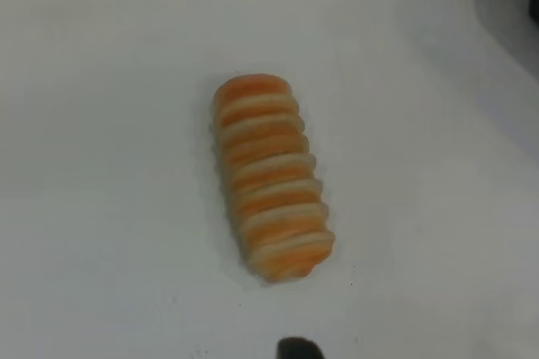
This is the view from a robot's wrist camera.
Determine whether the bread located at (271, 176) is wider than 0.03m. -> Yes
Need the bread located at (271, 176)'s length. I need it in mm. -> It's 147mm long.
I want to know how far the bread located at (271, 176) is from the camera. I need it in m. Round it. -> About 0.46m from the camera.
